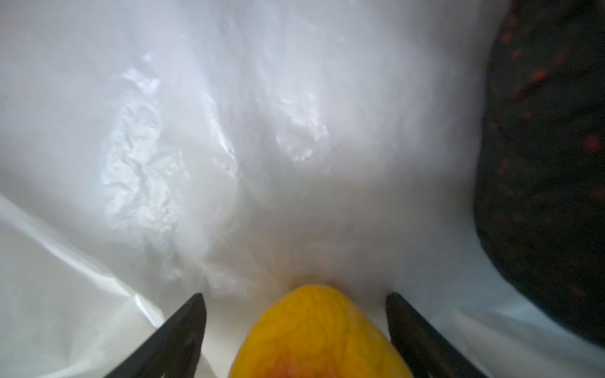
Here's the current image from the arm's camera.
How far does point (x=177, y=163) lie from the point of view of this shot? 7.7 cm
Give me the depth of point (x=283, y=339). 6.8 cm
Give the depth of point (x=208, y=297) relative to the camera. 10.4 cm
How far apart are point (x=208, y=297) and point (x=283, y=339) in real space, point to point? 5.4 cm
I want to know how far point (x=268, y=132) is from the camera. 7.0 cm
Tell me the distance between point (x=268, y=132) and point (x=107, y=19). 5.4 cm
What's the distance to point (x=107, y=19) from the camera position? 6.1 cm
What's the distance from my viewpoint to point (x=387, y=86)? 6.3 cm
